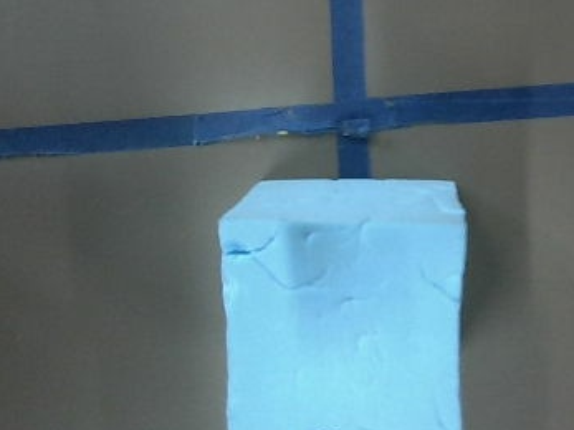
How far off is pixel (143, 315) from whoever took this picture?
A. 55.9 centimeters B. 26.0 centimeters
B
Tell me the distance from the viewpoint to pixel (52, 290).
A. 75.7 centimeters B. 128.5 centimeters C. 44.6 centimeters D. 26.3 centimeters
D
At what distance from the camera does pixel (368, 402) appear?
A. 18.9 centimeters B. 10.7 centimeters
A
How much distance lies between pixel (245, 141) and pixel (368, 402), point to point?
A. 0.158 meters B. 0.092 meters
B
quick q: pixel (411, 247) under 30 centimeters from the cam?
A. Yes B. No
A
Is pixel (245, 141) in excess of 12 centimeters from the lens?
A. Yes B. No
A
